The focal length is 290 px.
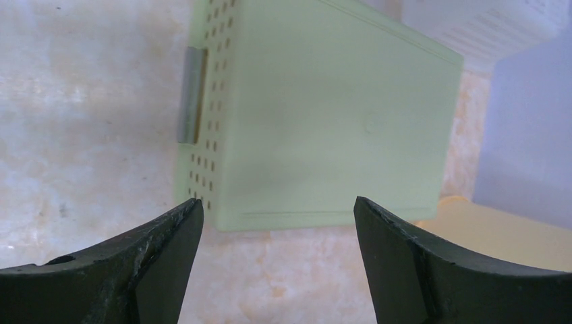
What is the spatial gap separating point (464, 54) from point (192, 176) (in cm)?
42.4

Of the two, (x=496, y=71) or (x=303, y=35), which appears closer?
(x=303, y=35)

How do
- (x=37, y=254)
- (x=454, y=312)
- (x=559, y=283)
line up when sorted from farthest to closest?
(x=37, y=254), (x=454, y=312), (x=559, y=283)

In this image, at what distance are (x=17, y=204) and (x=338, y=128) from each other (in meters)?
0.244

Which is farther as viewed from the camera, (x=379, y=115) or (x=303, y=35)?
(x=379, y=115)

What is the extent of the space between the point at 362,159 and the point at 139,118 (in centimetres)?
19.3

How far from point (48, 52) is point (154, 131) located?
8.7cm

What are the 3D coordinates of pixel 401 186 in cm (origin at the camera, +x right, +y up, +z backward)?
(11.8, -2.3, -29.9)

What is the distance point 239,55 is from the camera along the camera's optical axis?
0.191m

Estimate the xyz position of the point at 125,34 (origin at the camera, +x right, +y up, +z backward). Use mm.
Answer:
(-125, 100, -223)

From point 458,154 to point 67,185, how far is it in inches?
21.44

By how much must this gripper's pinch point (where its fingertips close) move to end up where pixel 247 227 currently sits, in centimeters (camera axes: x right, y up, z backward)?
(-2.4, -2.5, -6.2)

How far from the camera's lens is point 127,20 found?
0.223 m

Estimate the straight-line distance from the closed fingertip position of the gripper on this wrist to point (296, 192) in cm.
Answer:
8.1

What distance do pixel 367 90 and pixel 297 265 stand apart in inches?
8.54

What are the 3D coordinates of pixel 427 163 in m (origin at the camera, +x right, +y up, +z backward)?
(0.154, 0.000, -0.317)

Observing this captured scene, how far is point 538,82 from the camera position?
49.4 cm

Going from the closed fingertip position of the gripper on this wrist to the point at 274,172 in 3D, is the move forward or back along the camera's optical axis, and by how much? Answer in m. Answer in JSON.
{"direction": "forward", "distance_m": 0.068}

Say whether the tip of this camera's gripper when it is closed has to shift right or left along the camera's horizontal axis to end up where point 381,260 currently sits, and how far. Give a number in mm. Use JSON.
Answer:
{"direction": "right", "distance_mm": 39}

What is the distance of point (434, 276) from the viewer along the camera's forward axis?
0.071 meters

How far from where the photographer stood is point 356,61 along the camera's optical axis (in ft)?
0.797

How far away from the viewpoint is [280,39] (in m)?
0.205

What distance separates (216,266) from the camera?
0.294 metres

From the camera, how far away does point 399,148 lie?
0.288m

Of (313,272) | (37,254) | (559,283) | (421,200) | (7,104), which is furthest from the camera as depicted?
(313,272)

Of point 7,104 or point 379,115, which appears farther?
point 379,115

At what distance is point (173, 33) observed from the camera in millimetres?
241
